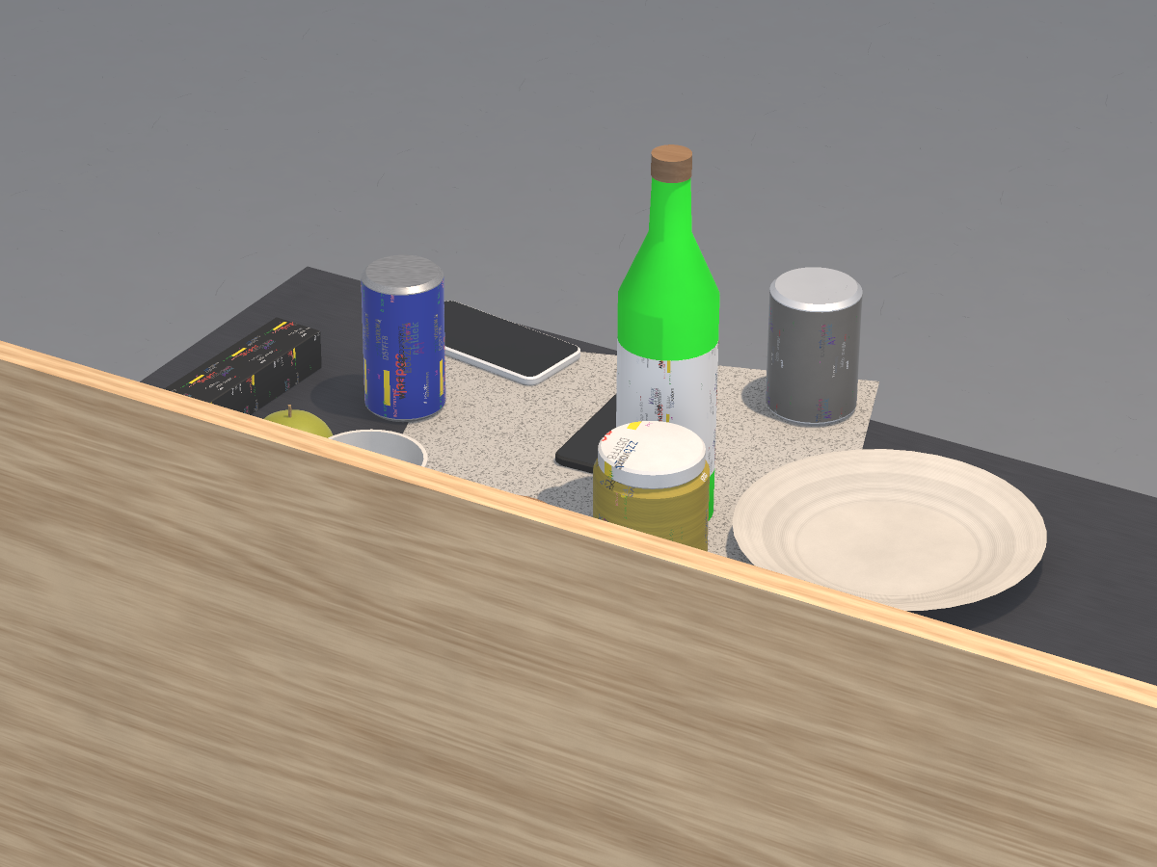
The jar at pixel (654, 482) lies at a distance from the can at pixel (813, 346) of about 0.28 m.
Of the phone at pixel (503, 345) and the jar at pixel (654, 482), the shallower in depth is the jar.
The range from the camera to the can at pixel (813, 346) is 2.60 m.
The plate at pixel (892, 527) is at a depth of 2.50 m.
